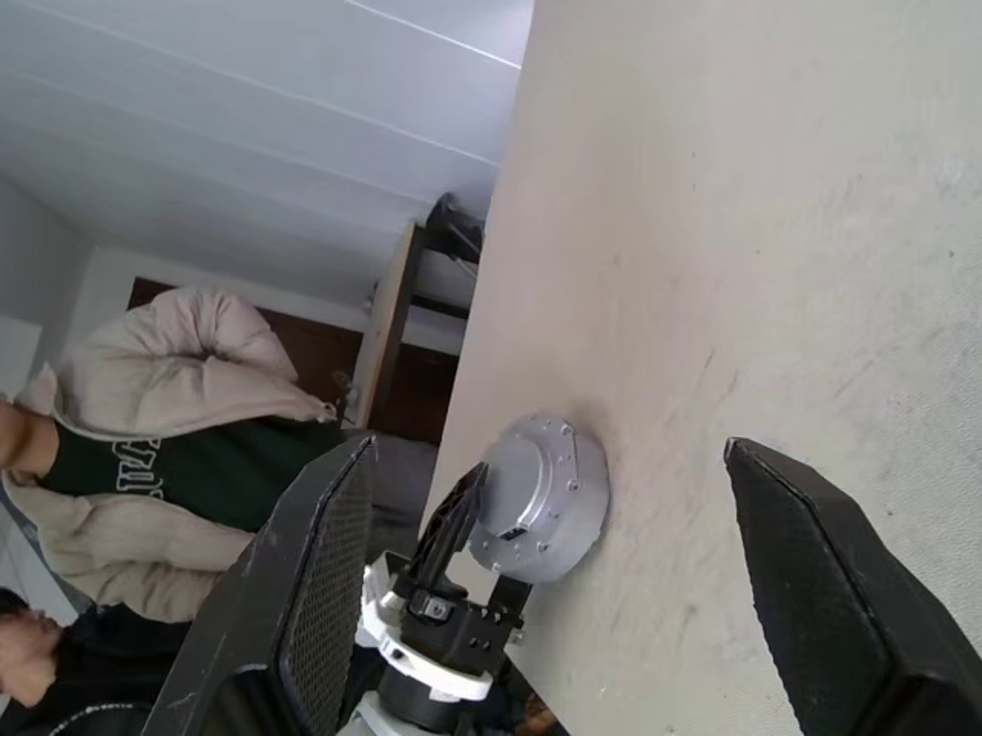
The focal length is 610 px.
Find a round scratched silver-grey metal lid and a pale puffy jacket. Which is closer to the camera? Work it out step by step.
Round scratched silver-grey metal lid: at (547, 491), depth ≈ 29.7 cm
Pale puffy jacket: at (192, 361), depth ≈ 116.2 cm
Compare the depths: 29.7 < 116.2
Answer: round scratched silver-grey metal lid
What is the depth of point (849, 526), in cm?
7.7
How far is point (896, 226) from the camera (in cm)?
18.0
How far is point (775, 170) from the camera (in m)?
0.24
